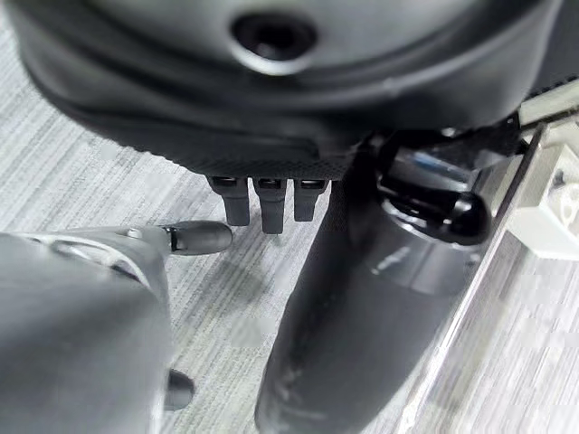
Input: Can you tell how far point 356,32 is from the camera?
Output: about 42 millimeters
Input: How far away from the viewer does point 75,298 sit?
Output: about 166 millimeters
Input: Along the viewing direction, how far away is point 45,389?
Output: about 117 millimeters
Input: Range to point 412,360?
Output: about 71 millimeters
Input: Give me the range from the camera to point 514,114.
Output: about 53 millimeters
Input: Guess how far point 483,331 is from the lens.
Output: about 835 millimeters
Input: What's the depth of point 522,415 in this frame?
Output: about 924 millimeters
